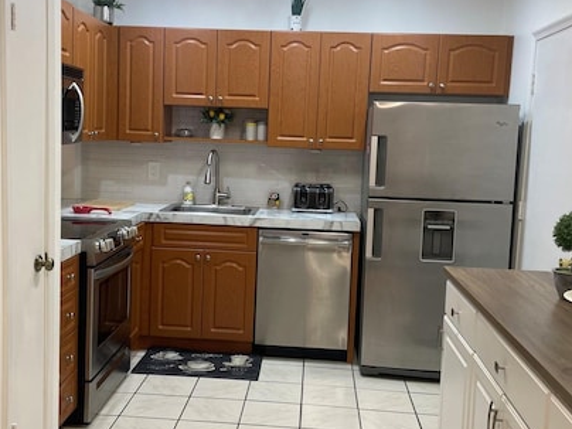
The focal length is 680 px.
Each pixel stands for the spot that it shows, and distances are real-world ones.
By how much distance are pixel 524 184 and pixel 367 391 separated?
4.94 feet

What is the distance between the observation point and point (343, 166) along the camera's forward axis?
4832 millimetres

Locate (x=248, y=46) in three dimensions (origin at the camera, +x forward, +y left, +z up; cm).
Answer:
(444, 25, 110)

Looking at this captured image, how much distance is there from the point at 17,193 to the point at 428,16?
3326 millimetres

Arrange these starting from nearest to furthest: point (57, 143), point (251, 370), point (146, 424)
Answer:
point (57, 143), point (146, 424), point (251, 370)

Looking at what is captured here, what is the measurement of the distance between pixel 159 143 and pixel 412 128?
1.85m

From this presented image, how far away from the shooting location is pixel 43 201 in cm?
253

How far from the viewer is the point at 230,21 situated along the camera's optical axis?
4.77m

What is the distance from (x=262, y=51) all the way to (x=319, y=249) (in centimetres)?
135

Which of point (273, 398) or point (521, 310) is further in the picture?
point (273, 398)

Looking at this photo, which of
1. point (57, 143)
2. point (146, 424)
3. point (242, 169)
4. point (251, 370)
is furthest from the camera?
point (242, 169)

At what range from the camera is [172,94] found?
4.49m

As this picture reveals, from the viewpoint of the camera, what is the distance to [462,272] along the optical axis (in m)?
2.80

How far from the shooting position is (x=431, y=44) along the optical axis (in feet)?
14.4

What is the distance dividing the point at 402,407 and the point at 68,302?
1.88 m

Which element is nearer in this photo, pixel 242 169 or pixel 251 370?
pixel 251 370

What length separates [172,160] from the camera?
4.90 metres

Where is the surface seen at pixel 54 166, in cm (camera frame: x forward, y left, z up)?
(260, 90, 19)

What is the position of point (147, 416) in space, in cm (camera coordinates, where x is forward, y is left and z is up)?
(335, 69, -102)

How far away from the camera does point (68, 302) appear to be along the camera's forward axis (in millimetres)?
2958

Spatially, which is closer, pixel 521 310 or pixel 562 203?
pixel 521 310

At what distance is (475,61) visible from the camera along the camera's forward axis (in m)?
4.39

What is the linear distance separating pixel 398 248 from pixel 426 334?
0.56m
